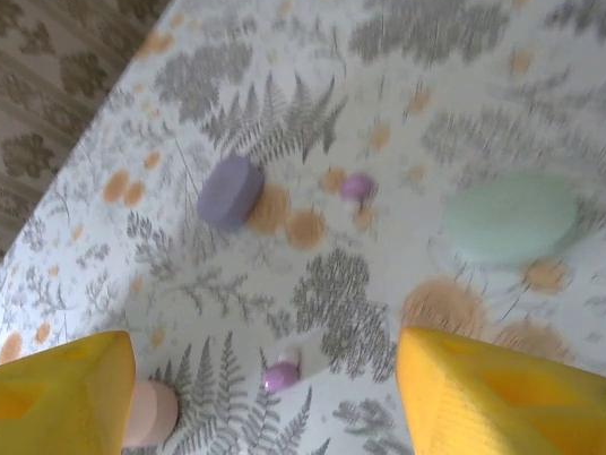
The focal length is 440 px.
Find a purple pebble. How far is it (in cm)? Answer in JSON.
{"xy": [280, 376], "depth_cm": 25.6}
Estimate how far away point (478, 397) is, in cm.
6.3
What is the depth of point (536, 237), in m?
0.199
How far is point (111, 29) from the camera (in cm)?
65.2
